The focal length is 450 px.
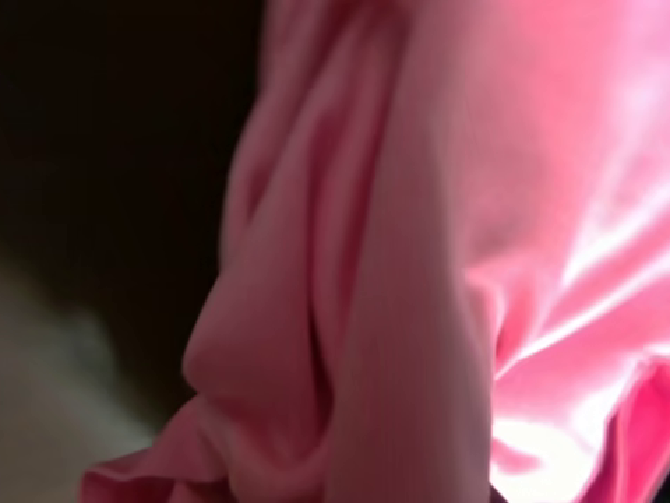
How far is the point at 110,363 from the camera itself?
0.110 metres

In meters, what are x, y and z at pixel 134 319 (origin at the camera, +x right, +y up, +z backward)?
(-0.045, -0.015, -0.108)

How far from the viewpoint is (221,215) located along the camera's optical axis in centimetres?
10.6

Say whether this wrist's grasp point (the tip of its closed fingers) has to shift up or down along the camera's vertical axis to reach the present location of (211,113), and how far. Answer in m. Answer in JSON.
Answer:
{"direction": "up", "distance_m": 0.062}

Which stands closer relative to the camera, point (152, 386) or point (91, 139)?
point (91, 139)

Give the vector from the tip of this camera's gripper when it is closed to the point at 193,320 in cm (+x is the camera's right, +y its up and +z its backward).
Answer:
(-4.3, 1.7, -1.9)

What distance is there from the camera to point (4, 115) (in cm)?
8.3

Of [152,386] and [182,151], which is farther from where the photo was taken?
[152,386]

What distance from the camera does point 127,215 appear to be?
0.322 ft

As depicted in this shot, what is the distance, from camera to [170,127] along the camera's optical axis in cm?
9.4

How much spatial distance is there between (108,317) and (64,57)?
53 mm

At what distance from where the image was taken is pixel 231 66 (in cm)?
9.4

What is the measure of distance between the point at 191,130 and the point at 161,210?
0.018 m

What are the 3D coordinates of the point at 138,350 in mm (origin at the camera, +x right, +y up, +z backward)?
(-46, -23, -112)

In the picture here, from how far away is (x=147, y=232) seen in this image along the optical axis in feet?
0.332

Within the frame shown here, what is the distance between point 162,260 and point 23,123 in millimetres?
36

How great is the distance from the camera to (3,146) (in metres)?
0.085

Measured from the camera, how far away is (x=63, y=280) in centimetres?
9.8

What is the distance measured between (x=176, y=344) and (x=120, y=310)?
0.016 m

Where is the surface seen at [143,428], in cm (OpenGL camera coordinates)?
(-4.9, -4.5, -12.1)

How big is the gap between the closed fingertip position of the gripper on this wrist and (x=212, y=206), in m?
0.057

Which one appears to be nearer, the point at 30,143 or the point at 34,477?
the point at 30,143

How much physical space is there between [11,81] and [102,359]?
60 mm
